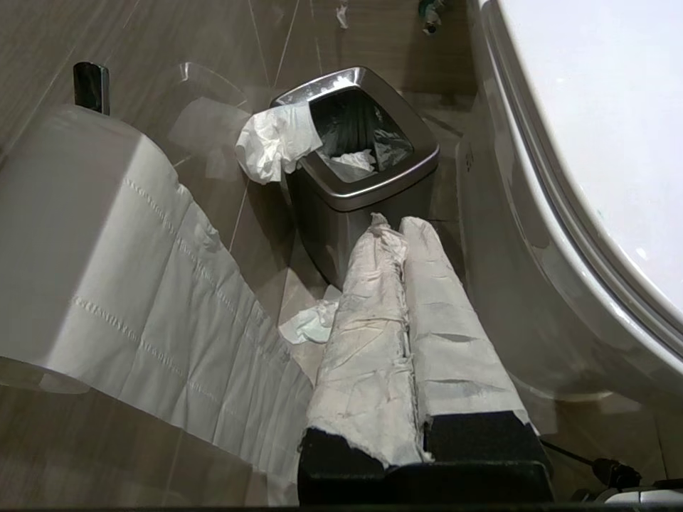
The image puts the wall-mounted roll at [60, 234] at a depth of 0.164m.
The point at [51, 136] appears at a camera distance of 0.177m.
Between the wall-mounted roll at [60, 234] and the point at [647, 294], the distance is 0.356m.
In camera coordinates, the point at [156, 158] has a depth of 0.200m.
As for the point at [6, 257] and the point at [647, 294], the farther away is the point at [647, 294].
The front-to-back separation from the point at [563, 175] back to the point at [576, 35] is 0.073m.
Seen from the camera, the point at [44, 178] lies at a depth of 0.169m.
